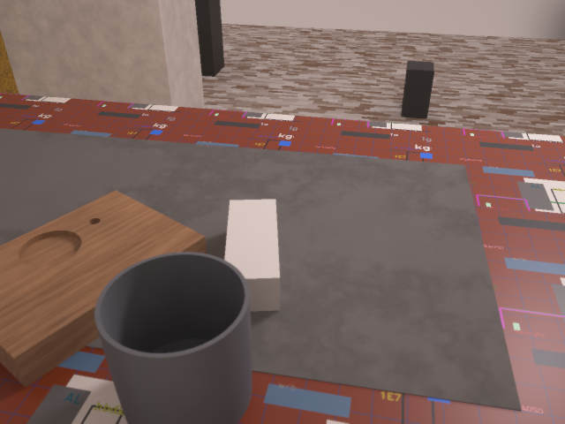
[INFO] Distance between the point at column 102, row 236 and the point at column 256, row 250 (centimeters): 12 centimetres
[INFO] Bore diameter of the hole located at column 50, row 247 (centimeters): 4 centimetres
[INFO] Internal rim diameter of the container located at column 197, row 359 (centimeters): 7 centimetres
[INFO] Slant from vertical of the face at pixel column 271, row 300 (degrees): 0 deg
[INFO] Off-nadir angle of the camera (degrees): 57 deg
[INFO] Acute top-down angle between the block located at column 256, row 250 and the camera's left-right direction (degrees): 88 deg
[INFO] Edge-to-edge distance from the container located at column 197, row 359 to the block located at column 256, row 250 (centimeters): 3 centimetres
